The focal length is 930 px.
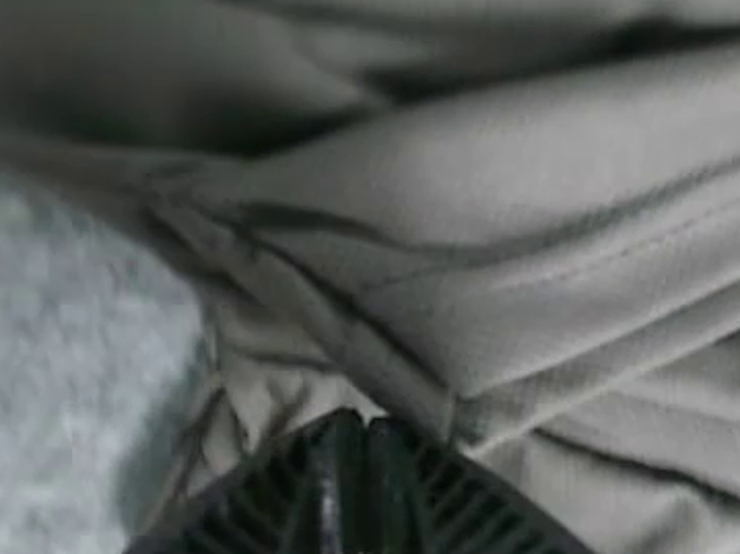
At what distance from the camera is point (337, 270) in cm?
13.9

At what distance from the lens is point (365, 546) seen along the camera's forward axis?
0.396 feet

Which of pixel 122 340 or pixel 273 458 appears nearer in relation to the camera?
pixel 273 458

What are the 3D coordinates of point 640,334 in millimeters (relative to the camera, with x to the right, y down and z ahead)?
(40, 9, 136)

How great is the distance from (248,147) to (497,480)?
0.066 metres

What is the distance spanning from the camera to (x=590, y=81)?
0.443ft

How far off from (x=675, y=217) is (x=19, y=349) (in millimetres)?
113

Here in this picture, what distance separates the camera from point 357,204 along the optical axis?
13.7 centimetres

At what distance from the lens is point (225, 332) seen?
15.3 centimetres

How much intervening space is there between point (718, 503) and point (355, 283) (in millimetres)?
66

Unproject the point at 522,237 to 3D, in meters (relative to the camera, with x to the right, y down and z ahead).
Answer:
(0.022, -0.006, 0.135)

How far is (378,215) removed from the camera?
13.7 cm

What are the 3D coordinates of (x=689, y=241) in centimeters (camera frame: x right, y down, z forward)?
(4.7, -0.5, 13.5)

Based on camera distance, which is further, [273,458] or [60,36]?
[60,36]

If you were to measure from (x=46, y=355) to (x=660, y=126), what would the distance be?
0.110 meters

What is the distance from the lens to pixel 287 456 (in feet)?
0.389

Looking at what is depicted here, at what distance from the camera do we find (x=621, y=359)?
13.6 cm

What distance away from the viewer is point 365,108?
0.474 feet

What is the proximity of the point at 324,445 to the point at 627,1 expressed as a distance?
8.1 cm

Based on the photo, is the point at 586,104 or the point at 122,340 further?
the point at 122,340
